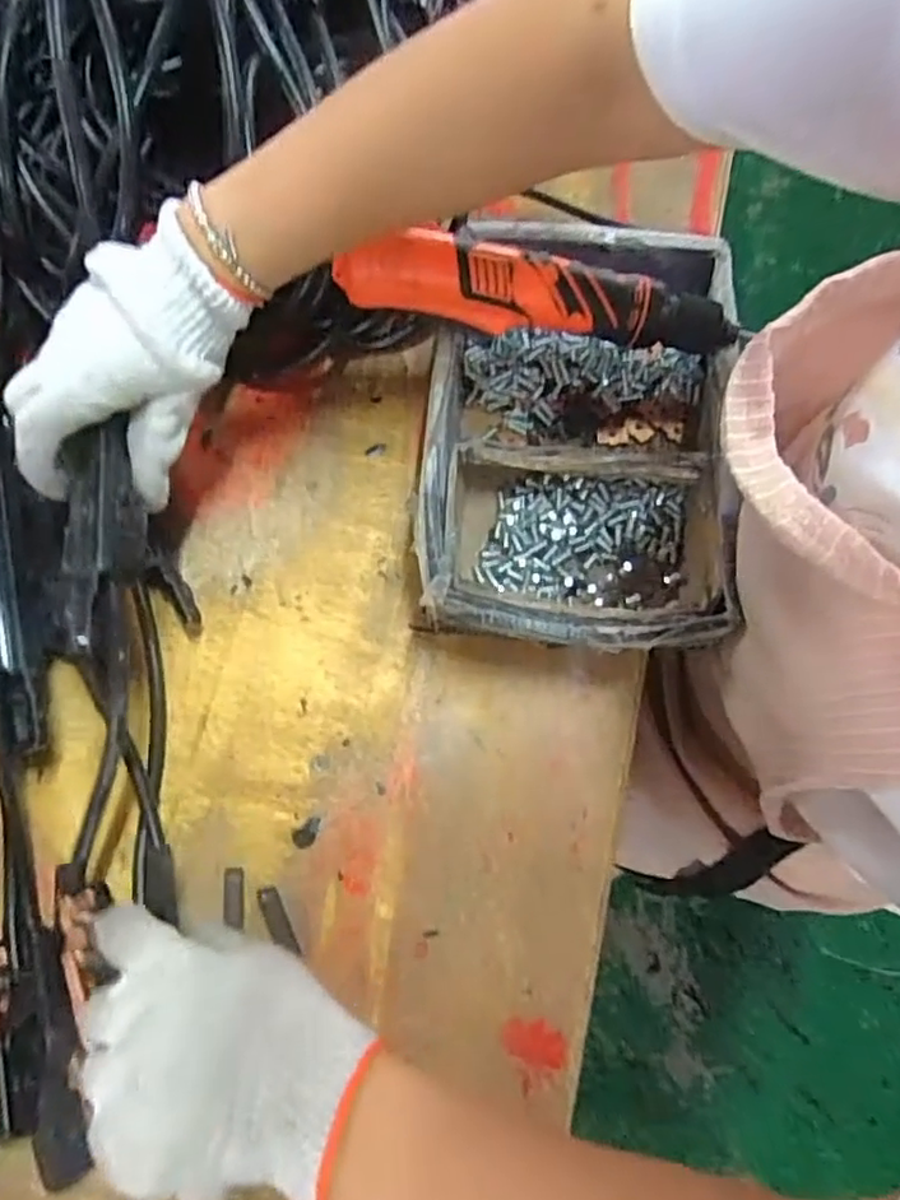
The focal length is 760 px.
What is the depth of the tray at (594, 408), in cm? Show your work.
Edge pixels: (576, 223), (576, 647)
True span across the line of sight ≈ 25.5 cm
Span in the image = 647 - 223 = 424 px
Depth = focal length × true span / span in the image = 760 × 25.5 / 424 = 45.7 cm
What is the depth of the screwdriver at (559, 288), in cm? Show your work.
Edge pixels: (332, 267), (724, 307)
True span across the line of sight ≈ 22.3 cm
Span in the image = √((724 - 332)² + (307 - 267)²) = 394 px
Depth = focal length × true span / span in the image = 760 × 22.3 / 394 = 43.0 cm
